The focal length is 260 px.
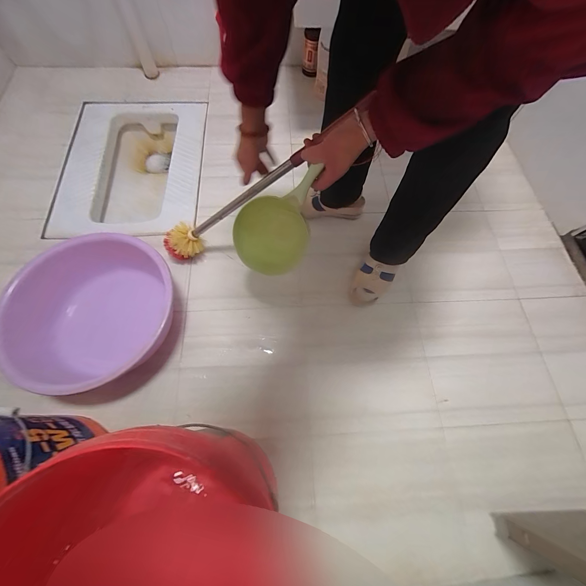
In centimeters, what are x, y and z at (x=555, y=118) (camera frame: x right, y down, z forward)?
(79.2, -52.5, 79.1)

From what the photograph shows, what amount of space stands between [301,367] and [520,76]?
590 mm

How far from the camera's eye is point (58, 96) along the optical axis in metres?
1.070

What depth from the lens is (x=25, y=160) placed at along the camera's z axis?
3.452ft

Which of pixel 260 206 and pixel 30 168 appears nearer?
pixel 260 206

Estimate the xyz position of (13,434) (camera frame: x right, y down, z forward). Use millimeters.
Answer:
(-400, 203, 376)

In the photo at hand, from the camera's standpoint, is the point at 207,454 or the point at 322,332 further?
the point at 322,332

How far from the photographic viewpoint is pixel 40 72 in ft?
3.424

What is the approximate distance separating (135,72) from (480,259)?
1425 millimetres

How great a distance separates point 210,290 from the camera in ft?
2.345

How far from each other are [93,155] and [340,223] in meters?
0.921

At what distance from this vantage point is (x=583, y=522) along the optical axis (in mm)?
461

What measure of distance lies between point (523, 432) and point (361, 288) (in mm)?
509

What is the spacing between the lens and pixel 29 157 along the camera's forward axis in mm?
1059

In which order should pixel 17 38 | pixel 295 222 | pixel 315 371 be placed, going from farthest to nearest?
pixel 17 38
pixel 315 371
pixel 295 222

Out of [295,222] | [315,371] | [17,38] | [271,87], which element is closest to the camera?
[271,87]

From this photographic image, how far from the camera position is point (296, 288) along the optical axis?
2.342ft

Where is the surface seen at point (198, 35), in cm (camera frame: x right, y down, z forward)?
(-37.1, -101.1, 103.0)

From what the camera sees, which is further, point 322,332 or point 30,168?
point 30,168

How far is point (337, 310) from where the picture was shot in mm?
693

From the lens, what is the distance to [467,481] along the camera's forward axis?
56.1cm

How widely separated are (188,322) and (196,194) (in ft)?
1.378

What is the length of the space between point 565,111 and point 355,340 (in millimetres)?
920
